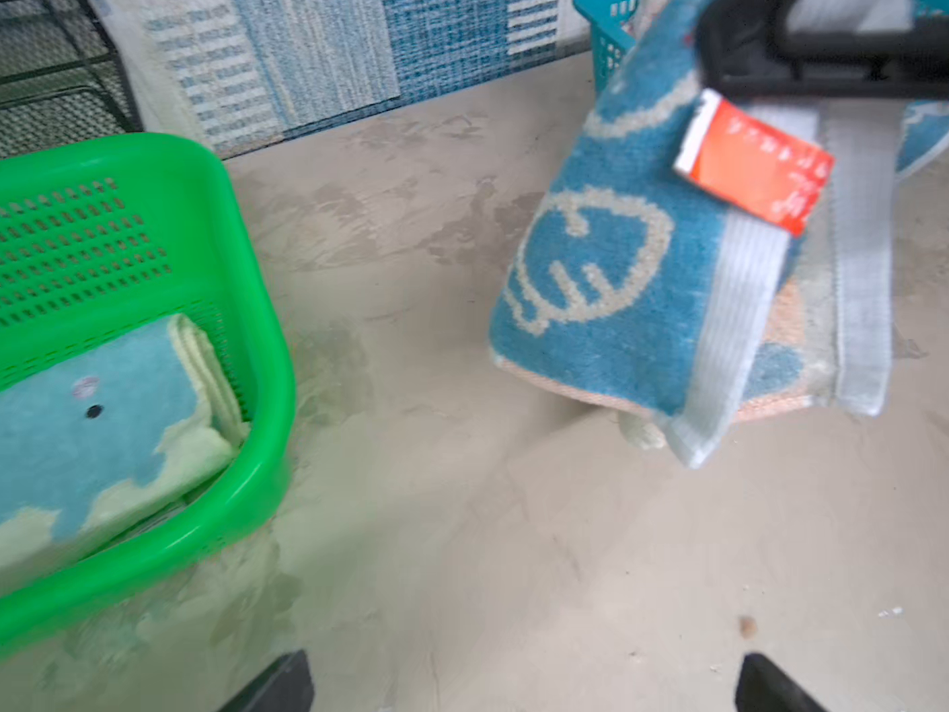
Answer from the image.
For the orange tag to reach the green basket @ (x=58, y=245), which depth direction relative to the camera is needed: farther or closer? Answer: Farther.
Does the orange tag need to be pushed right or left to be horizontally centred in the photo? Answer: Left.
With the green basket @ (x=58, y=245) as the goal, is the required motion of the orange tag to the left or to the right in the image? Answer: Left.
